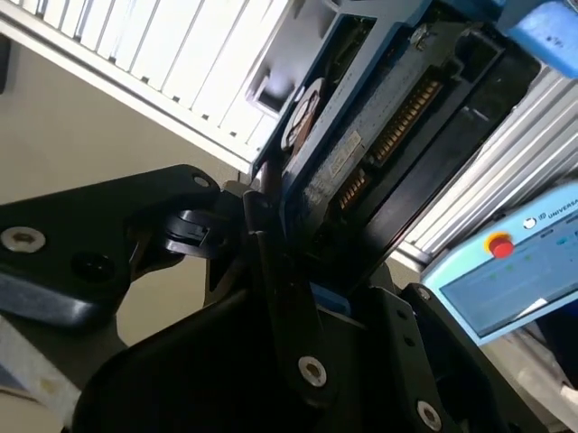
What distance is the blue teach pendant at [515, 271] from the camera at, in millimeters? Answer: 541 mm
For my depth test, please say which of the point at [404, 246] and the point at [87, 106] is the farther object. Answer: the point at [87, 106]
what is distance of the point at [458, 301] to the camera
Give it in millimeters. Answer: 567 mm
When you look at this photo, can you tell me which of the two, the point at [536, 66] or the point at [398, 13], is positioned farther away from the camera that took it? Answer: the point at [398, 13]
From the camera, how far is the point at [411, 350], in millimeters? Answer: 83 mm
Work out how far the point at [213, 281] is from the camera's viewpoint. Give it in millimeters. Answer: 104 mm
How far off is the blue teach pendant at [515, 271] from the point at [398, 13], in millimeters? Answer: 555 mm
